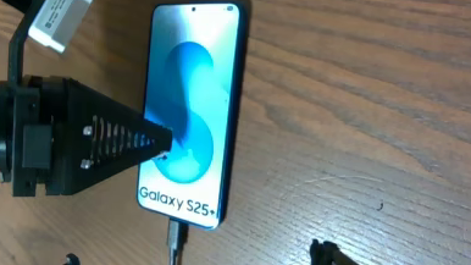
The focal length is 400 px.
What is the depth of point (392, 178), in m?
0.21
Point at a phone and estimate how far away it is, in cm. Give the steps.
Pixel: (198, 29)
Edges: (182, 220), (201, 2)
Apparent size = √((201 - 182)² + (220 - 2)²) = 219 px
Real size ≈ 15.7 cm
Distance from the camera = focal length · real size / apparent size = 400 · 15.7 / 219 = 28.7 cm
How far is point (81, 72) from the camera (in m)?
0.38
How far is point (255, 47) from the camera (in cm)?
26.1
